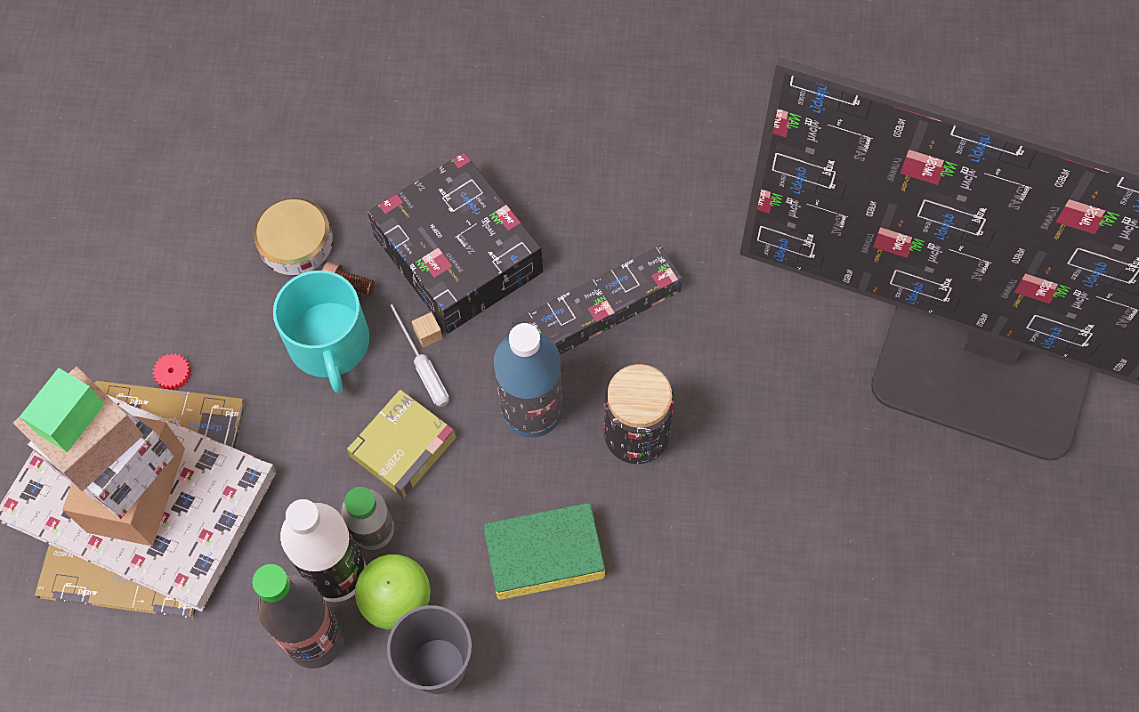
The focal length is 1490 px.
From the box at 456,242, how far is the bottle at 322,548? -> 0.4 meters.
Verify: point 643,284 has smaller depth from the camera than the bottle at 322,548. -> No.
How much more depth does point 480,243 have than point 1088,204? -> 0.3 meters.
Ranking point 327,126 and point 456,643 by distance from the camera, which comes out farther? -> Point 327,126.
What distance is the box at 456,242 from the camera at? -> 1.6 meters.
Give the depth of point 849,578 relative to the camera. -> 1.5 meters.
the depth at point 466,254? -> 1.6 meters.
